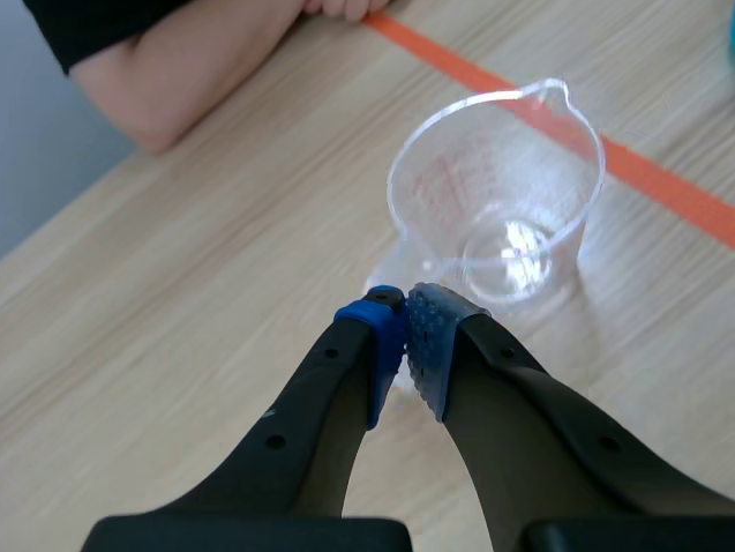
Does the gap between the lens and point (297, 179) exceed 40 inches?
No
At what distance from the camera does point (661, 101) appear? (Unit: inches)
11.1 inches
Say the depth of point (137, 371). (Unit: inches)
13.5 inches
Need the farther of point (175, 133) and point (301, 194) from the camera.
Point (175, 133)
